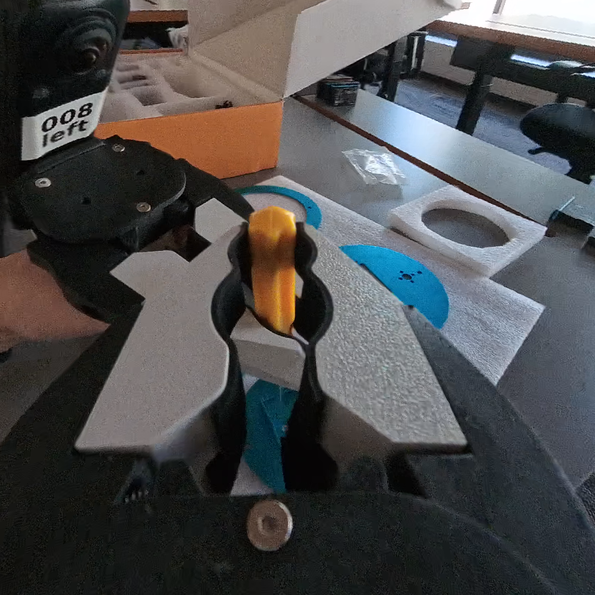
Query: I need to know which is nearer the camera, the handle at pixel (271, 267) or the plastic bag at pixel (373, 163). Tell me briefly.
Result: The nearer one is the handle.
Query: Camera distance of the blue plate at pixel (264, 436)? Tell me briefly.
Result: Roughly 22.1 cm from the viewpoint.
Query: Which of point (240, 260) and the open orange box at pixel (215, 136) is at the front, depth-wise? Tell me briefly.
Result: Point (240, 260) is closer to the camera.
